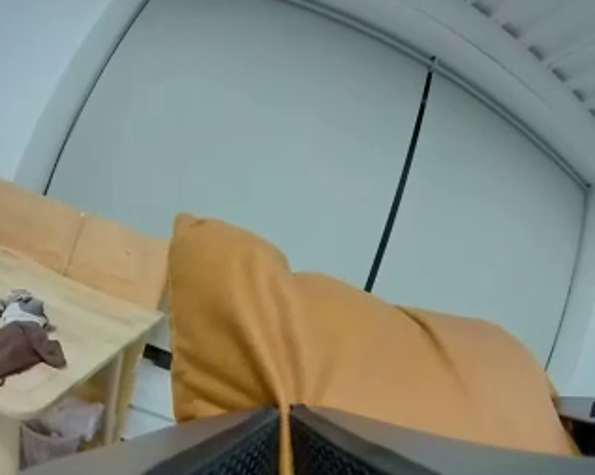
farther from camera: the point at (49,237) than the point at (445,77)?
no

How far into the scene is the point at (299,59), counting from the camera? Answer in feet.
approx. 4.7 feet

Give me the range from the camera to the point at (381,57). Answer in feet.
approx. 5.0 feet

